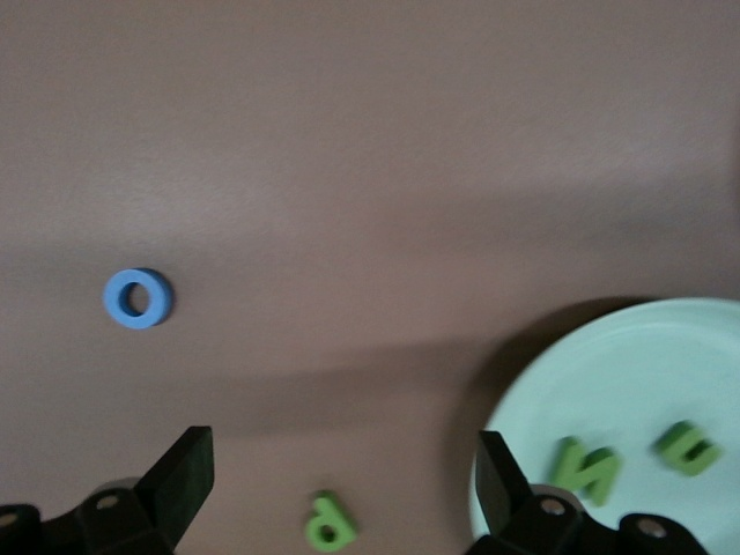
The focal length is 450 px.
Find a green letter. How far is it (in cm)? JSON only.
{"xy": [579, 471], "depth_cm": 23.8}
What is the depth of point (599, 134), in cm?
22.3
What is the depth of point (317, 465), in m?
0.255
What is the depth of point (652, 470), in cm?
24.4
